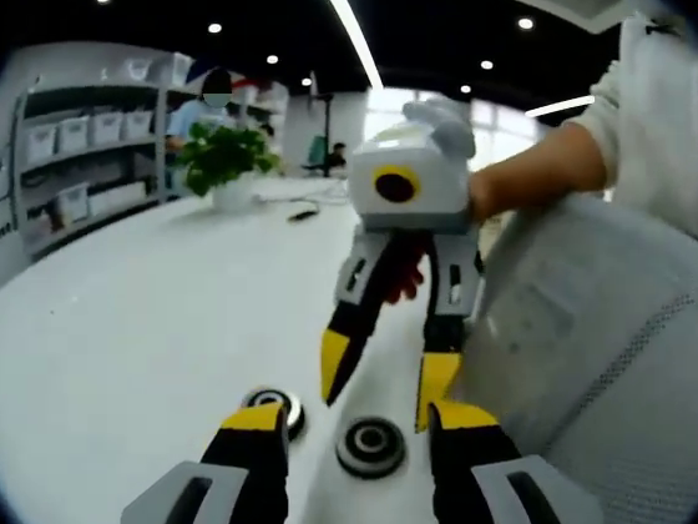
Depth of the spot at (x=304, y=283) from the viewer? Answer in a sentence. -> The spot at (x=304, y=283) lies at roughly 35.7 cm from the camera.
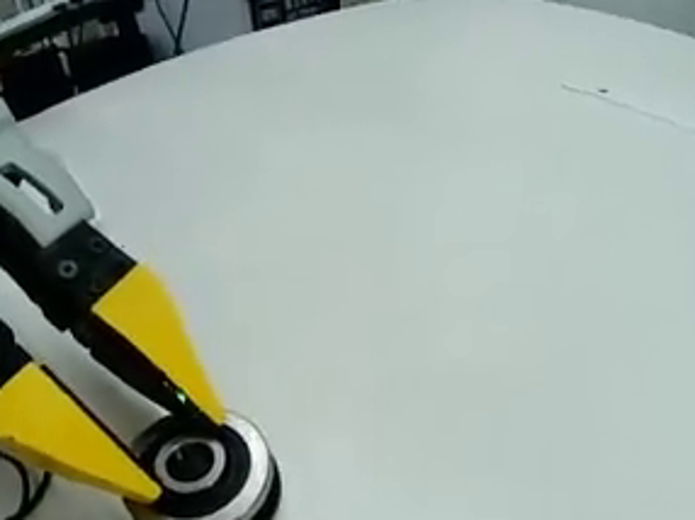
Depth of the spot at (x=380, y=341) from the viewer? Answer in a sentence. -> The spot at (x=380, y=341) lies at roughly 18.5 cm from the camera.
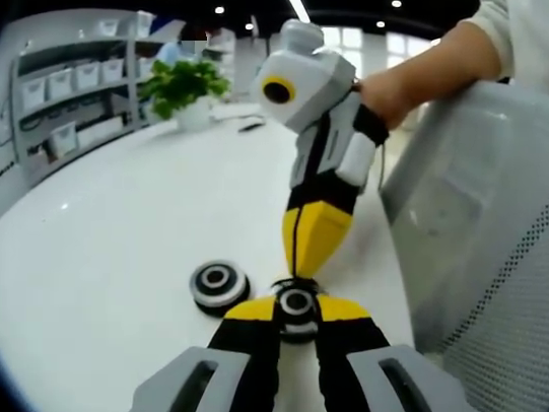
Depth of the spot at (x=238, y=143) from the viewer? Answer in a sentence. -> The spot at (x=238, y=143) lies at roughly 51.5 cm from the camera.
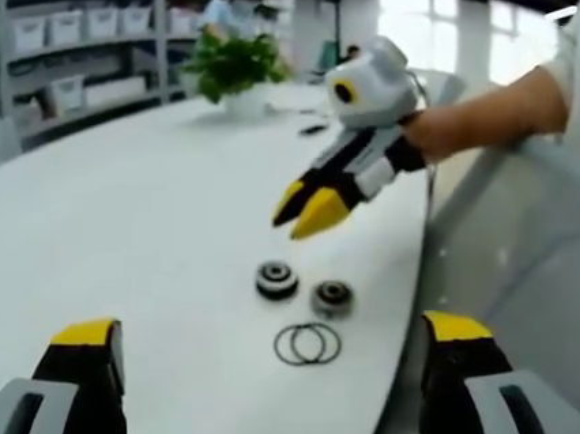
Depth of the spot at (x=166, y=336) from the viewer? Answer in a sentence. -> The spot at (x=166, y=336) lies at roughly 23.2 cm from the camera.
